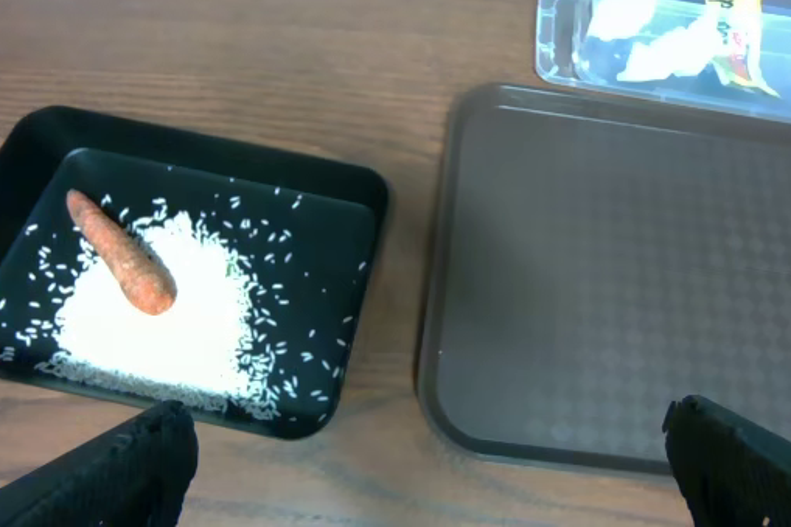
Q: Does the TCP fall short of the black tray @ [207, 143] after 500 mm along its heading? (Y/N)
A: N
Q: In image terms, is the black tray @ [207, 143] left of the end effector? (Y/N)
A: Y
